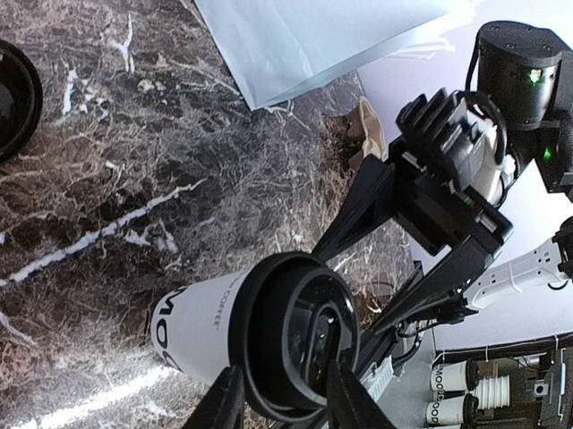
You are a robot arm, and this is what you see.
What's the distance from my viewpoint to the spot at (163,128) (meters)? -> I'd estimate 0.236 meters.
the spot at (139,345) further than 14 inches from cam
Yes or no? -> no
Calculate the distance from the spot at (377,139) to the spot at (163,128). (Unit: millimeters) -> Estimated: 446 millimeters.
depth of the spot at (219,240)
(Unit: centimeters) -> Roughly 26.0 centimeters from the viewpoint.
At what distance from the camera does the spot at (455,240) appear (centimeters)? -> It's about 17.1 centimeters away.
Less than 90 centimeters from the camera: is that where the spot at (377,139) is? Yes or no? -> yes
